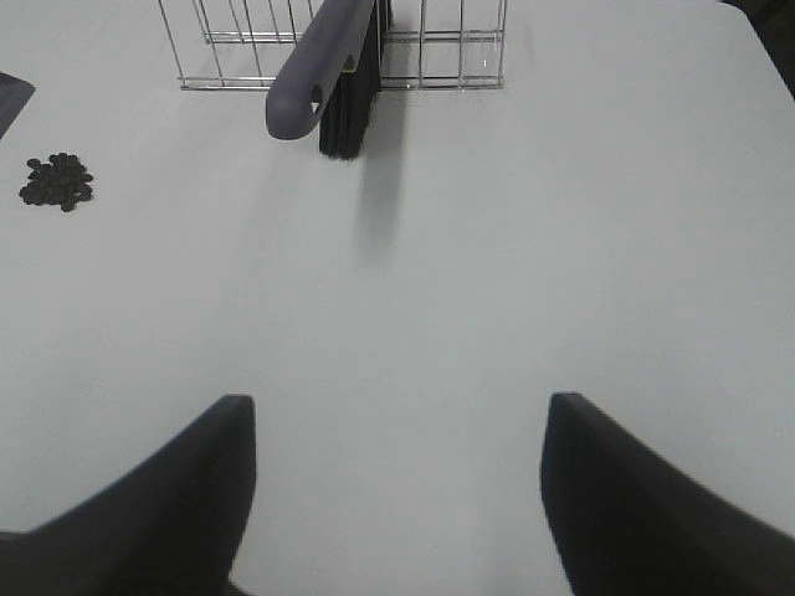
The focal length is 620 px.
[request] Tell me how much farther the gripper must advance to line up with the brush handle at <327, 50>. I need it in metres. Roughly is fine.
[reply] 0.30 m
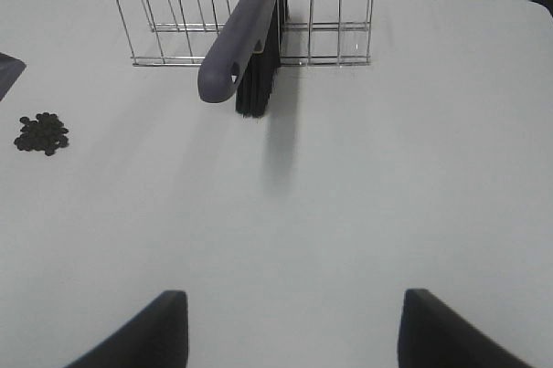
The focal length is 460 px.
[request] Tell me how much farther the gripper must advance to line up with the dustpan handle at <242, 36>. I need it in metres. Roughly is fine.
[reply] 0.30 m
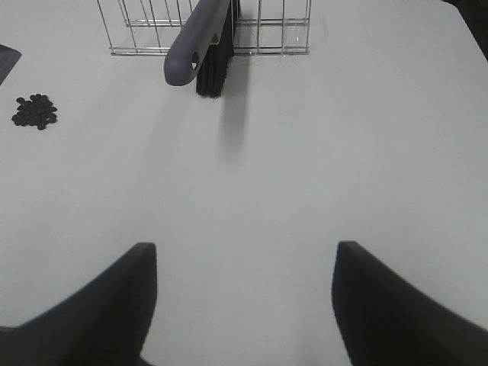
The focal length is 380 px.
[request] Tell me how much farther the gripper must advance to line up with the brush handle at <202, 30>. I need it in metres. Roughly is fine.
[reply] 0.30 m
